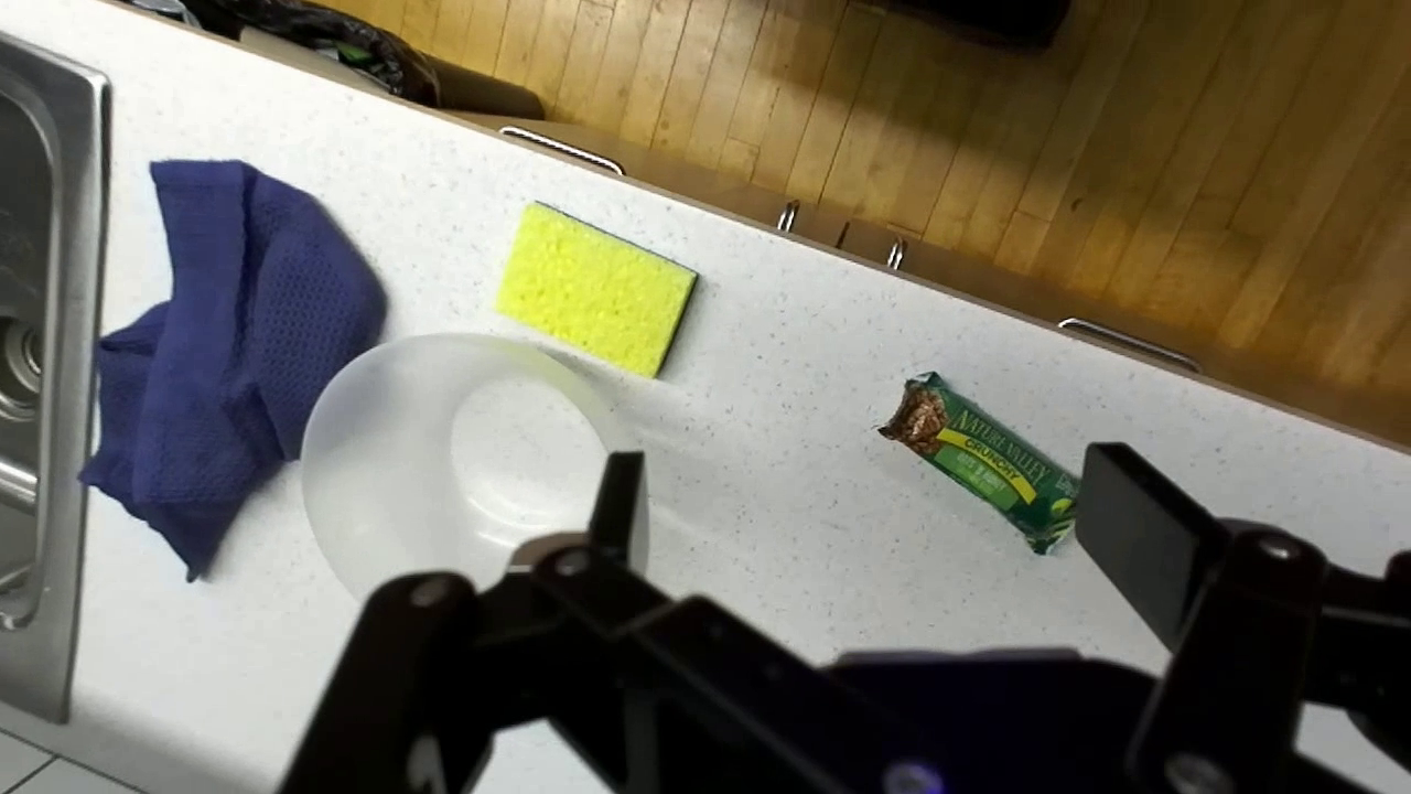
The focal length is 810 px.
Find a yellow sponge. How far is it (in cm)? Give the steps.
Position in the image: (596, 291)
Edges: (509, 253), (678, 329)
Size in pixels = √((678 − 509)² + (329 − 253)²) = 185 px
Physical size ≈ 11.3 cm
Distance = focal length × physical size ÷ size in pixels = 810 × 11.3 ÷ 185 = 49.5 cm
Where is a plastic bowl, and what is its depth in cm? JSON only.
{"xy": [381, 474], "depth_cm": 52.6}
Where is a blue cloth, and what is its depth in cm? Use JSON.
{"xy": [237, 343], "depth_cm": 51.2}
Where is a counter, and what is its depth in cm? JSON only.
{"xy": [750, 496], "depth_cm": 52.3}
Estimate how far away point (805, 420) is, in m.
0.503
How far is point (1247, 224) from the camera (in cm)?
116.0
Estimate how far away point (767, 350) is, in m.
0.495
